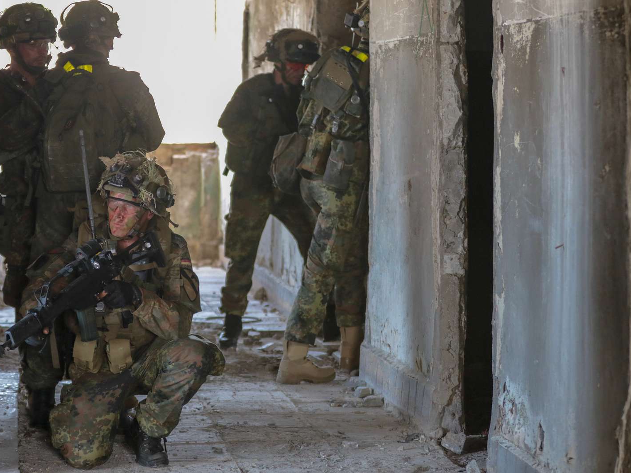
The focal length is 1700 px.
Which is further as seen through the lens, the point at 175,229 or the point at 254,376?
the point at 175,229

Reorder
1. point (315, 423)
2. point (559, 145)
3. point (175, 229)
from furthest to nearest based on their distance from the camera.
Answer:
point (175, 229), point (315, 423), point (559, 145)

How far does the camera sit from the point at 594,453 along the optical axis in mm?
5386

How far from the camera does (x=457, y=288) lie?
766 centimetres

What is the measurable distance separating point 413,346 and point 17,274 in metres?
2.12

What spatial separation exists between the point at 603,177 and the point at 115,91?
3.85 meters

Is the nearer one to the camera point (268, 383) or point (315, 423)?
point (315, 423)

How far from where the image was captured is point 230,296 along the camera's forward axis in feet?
39.3

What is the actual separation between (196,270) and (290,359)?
41.1ft

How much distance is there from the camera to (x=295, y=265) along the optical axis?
1436 centimetres

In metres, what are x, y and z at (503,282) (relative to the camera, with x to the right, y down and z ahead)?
(0.70, 0.17, 6.36)

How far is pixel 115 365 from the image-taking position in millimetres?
7099

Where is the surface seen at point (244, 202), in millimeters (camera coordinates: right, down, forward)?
(-502, -239, 12020)

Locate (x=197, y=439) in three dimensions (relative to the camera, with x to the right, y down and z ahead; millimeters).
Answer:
(-536, 917, 7680)

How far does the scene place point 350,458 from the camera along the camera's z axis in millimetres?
7228

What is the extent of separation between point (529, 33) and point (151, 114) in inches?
129

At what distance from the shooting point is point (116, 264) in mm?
6767

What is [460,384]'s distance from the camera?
299 inches

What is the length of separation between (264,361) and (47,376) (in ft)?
12.1

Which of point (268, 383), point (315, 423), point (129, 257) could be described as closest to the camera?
point (129, 257)

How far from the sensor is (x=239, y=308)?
12020 mm

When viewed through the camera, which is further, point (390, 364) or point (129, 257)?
point (390, 364)

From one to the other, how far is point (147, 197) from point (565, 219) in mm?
2111
